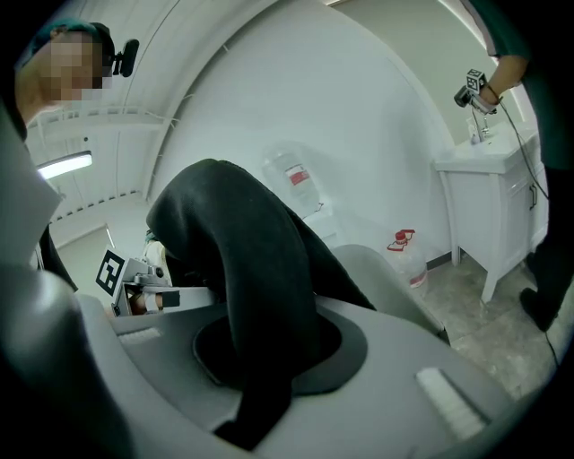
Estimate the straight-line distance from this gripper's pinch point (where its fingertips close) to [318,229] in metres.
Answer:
0.62

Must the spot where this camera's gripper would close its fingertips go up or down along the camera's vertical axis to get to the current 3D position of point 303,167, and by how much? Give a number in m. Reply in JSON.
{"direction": "up", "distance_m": 0.398}

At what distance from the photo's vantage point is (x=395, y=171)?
64.9 centimetres

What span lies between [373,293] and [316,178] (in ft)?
2.39

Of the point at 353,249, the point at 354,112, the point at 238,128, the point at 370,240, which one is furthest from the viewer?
the point at 238,128

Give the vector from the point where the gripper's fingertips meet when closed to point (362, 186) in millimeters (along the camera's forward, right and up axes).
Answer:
(654, 487, 306)

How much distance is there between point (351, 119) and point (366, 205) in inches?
21.47

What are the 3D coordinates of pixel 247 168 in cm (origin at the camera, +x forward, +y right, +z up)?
(103.6, -30.6, 47.7)

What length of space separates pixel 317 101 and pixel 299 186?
60.0cm

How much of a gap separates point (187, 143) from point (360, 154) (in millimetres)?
1750

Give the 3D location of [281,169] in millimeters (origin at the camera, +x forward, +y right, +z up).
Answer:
(715, -24, 313)

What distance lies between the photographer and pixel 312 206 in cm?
78.5

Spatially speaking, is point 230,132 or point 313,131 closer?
point 313,131

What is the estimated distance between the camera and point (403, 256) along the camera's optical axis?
627mm

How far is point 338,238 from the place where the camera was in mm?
686

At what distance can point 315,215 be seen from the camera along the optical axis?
2.522ft

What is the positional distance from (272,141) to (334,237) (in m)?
0.79

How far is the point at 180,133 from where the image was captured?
4.031ft

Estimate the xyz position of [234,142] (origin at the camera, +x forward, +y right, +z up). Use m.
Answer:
(1.003, -0.432, 0.716)

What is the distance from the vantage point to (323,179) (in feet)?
2.77

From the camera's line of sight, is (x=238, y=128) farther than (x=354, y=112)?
Yes

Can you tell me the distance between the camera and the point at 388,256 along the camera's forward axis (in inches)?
27.14

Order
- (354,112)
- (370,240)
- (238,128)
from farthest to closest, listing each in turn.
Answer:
(238,128) > (370,240) > (354,112)

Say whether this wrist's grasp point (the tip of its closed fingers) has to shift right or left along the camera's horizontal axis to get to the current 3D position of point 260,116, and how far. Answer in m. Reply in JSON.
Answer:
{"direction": "left", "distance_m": 0.180}

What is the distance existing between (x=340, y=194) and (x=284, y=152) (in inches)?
16.94

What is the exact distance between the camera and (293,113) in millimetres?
760

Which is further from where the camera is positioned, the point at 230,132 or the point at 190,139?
the point at 190,139
